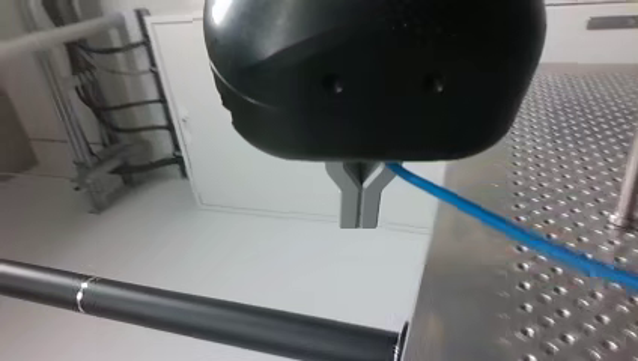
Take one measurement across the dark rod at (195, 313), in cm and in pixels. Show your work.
Real size ≈ 2.7 cm
Opposite edges: (192, 335), (199, 297)
Apparent size = sqrt((199 - 192)^2 + (335 - 297)^2) = 39 px
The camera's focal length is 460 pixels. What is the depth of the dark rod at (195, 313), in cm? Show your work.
Distance = focal length * real size / apparent size = 460 * 2.7 / 39 = 31.8 cm
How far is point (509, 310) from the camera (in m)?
0.270
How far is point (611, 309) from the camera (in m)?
0.265
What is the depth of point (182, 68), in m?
1.506
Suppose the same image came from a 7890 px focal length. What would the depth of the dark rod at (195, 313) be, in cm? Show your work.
Distance = focal length * real size / apparent size = 7890 * 2.7 / 39 = 546.2 cm
